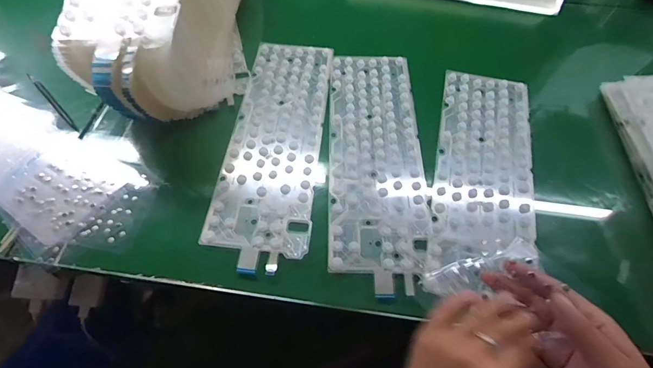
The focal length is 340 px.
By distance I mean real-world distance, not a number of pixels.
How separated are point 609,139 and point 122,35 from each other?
0.596 m

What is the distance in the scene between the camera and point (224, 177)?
42.5 cm

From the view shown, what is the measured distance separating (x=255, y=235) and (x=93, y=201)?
202mm

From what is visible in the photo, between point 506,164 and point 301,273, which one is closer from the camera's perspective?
point 301,273

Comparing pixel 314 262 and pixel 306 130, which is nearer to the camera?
pixel 314 262

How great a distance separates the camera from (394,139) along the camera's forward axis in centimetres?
46.0

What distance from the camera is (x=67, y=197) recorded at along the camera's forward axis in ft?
1.335

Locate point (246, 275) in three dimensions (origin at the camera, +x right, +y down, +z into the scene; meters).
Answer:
(-0.086, 0.098, 0.367)

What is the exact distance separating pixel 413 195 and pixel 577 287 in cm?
41.2

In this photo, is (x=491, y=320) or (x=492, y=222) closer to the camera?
(x=491, y=320)

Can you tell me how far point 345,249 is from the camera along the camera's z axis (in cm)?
38.1

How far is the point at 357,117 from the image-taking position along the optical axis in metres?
0.480

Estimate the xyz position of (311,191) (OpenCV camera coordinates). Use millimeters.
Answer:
(-18, 9, 418)

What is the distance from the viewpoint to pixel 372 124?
0.476 meters

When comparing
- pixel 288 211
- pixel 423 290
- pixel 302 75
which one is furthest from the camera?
pixel 302 75

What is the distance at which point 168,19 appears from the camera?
346 millimetres

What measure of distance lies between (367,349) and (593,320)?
0.446 meters

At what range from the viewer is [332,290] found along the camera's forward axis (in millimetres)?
362

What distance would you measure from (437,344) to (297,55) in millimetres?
447

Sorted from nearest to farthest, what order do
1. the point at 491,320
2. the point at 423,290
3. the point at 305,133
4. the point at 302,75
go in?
the point at 491,320
the point at 423,290
the point at 305,133
the point at 302,75

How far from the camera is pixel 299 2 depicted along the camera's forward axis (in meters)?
0.704

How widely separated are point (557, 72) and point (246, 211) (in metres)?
0.844

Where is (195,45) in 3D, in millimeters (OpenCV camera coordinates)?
(-172, -182, 445)
